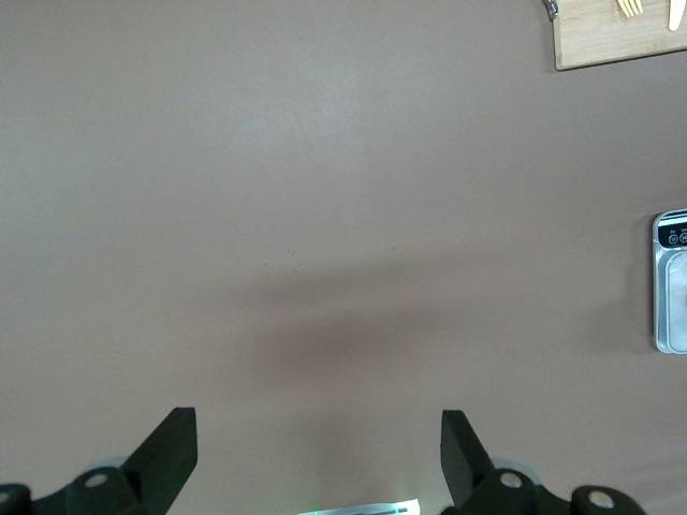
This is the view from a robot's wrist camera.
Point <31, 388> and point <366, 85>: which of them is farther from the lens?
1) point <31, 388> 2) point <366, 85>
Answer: 1) point <31, 388>
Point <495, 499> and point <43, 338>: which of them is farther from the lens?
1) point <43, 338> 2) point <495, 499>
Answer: 1) point <43, 338>
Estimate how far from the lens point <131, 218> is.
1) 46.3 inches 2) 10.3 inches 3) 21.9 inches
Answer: 3) 21.9 inches
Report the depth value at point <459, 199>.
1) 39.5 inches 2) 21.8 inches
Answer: 2) 21.8 inches
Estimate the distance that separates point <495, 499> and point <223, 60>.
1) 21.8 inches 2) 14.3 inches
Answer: 1) 21.8 inches
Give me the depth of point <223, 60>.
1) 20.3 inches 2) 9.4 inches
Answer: 1) 20.3 inches
